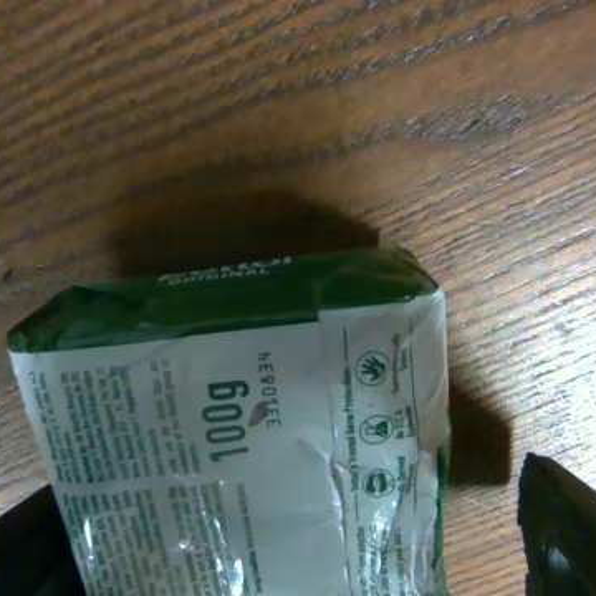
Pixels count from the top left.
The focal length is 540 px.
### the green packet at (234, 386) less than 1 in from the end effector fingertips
no

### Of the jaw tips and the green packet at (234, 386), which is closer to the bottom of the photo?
the jaw tips

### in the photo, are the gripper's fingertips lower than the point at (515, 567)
no

